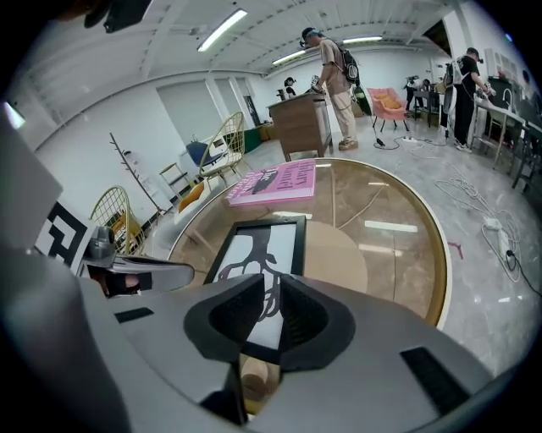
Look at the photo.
What is the depth value of point (x=259, y=139)? A rough figure will do.
3.6 m

checking depth order, point (x=286, y=150) or point (x=291, y=194) nearer the camera?
point (x=291, y=194)

I'd like the distance from the camera to point (x=340, y=153). A rough figure will do.
1.4 m

Which is at a greater distance from the camera, point (x=356, y=109) or point (x=311, y=131)?
point (x=356, y=109)

Depth of point (x=291, y=104) from the viewer? A rough figure will do.
1.0 m

